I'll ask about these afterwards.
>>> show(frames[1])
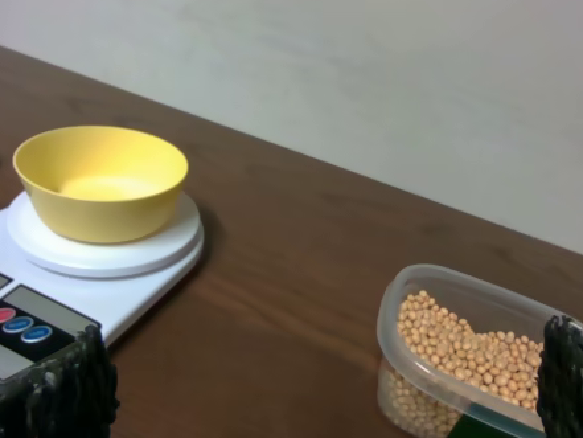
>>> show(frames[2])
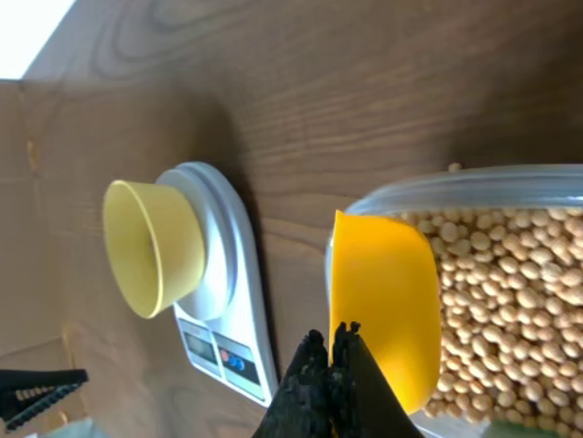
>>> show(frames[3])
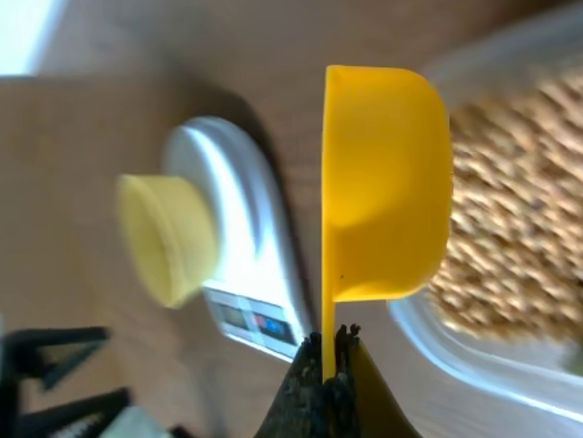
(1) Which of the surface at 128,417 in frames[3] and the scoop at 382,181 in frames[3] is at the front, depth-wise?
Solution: the scoop at 382,181 in frames[3]
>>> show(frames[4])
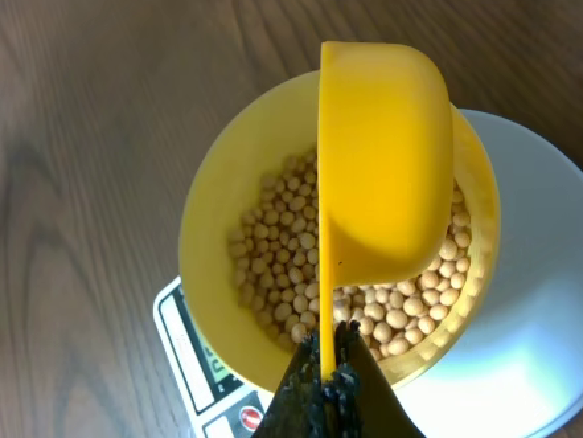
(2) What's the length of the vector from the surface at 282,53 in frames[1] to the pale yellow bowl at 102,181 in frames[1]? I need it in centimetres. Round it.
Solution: 32 centimeters
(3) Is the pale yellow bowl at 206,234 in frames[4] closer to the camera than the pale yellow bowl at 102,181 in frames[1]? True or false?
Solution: true
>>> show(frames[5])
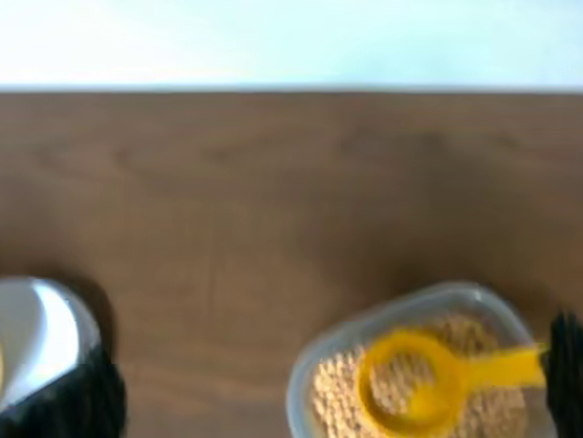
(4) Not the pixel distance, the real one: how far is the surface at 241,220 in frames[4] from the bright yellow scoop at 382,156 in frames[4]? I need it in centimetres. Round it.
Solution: 11 centimeters
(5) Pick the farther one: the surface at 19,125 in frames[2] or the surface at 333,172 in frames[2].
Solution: the surface at 19,125 in frames[2]
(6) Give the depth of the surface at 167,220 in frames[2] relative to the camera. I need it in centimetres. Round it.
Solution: 34 centimeters
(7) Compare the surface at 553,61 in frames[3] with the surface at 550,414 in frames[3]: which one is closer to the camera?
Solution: the surface at 553,61 in frames[3]
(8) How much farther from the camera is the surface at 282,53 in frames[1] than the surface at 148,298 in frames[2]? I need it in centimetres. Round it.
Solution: 19 centimeters
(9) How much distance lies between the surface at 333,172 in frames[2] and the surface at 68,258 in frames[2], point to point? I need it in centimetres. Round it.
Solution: 81 centimeters
